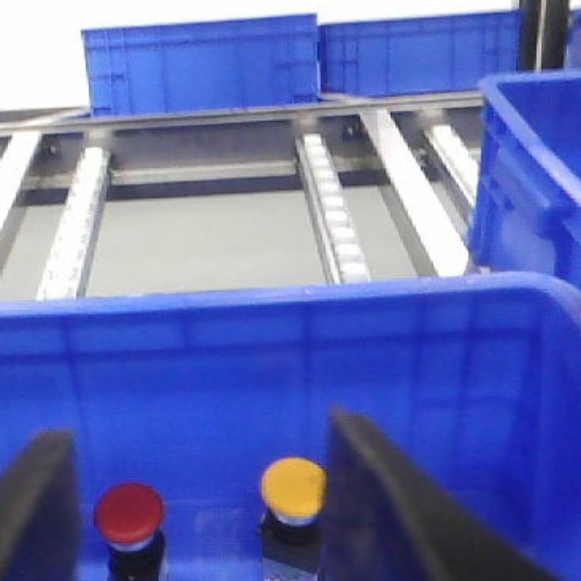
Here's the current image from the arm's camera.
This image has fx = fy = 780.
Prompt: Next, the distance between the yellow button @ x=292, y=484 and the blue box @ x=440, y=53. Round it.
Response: about 158 cm

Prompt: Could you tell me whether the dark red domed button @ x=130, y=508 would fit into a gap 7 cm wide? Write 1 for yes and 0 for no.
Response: 1

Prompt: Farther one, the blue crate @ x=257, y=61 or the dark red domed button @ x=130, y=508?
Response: the blue crate

